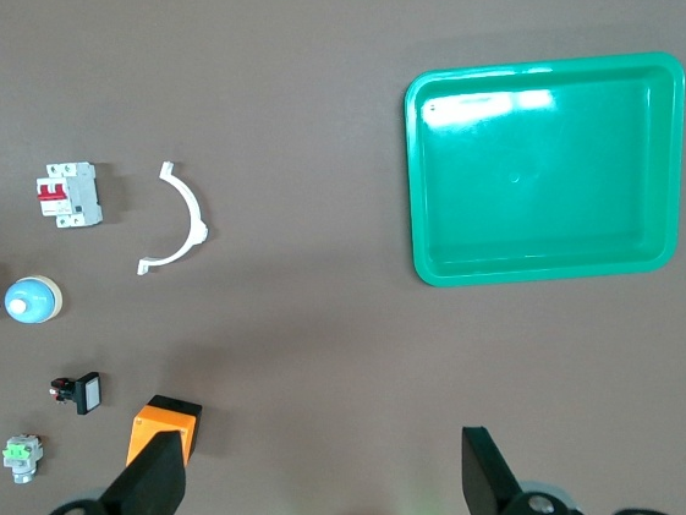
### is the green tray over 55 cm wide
no

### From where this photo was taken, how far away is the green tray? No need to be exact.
62 cm

